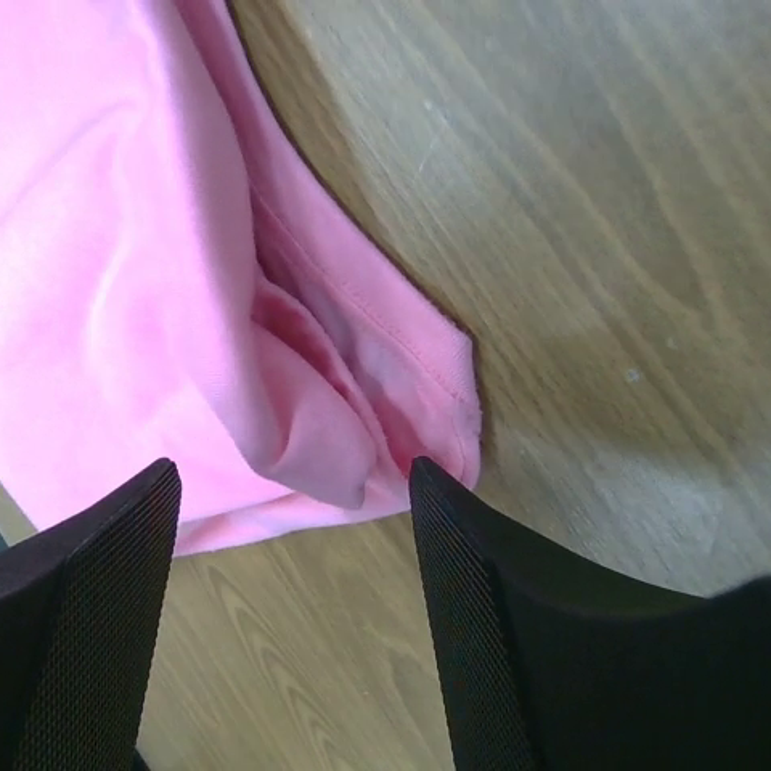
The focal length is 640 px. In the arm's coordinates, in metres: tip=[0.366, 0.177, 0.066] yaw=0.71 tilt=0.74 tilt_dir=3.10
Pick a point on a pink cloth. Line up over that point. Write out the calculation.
Pink cloth: pixel (127, 281)
Spot straight below the gripper: (339, 438)
Offset right in the image: about -0.068 m
Offset up in the image: about 0.035 m
Image right, in the arm's axes = (cos(yaw), sin(yaw)) = (cos(0.71), sin(0.71)) = (0.758, 0.652)
Image up, in the arm's axes = (-sin(yaw), cos(yaw)) = (-0.652, 0.758)
Move = offset right * image right + offset up * image up = -0.068 * (0.758, 0.652) + 0.035 * (-0.652, 0.758) = (-0.074, -0.018) m
Goal = tip + move = (0.366, 0.177) + (-0.074, -0.018) = (0.292, 0.159) m
Distance to move = sqrt((-0.074)^2 + (-0.018)^2) = 0.076 m
Lined up before moving (within 0.02 m)? 0.076 >= 0.02, so no
